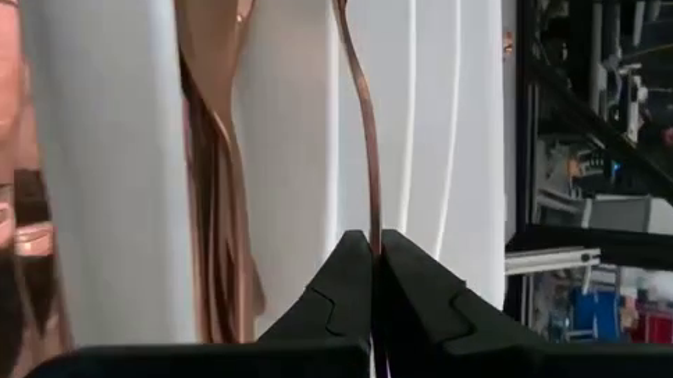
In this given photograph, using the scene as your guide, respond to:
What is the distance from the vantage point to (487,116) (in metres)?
0.283

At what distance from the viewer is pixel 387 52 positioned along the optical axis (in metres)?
0.194

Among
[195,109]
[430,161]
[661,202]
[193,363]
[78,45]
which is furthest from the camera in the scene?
[661,202]

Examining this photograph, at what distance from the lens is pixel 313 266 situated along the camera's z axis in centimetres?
15.2

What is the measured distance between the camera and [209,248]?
0.137m

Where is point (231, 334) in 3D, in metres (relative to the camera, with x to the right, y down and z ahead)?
(-0.034, 0.047, 0.146)

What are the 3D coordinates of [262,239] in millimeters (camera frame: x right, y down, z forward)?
(-25, 17, 149)

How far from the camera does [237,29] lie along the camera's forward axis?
0.125 meters

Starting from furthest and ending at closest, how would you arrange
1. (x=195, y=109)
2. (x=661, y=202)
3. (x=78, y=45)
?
(x=661, y=202) → (x=195, y=109) → (x=78, y=45)

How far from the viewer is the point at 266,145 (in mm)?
142

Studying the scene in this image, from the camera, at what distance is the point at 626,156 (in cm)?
53.2

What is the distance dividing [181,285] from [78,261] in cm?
2.2

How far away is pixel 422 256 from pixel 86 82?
0.075m

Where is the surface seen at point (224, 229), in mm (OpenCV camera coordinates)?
(-34, 12, 137)

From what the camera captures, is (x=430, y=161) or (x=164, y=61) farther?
(x=430, y=161)

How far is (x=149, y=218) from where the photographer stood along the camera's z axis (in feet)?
0.308

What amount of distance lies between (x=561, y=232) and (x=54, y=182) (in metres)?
0.604

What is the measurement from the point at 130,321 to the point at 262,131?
0.068 metres

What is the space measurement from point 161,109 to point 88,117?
0.048 ft

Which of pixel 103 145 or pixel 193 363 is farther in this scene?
pixel 103 145

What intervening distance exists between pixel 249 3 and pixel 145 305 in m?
0.084

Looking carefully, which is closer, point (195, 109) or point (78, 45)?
point (78, 45)

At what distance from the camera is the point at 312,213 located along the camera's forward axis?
0.147 meters
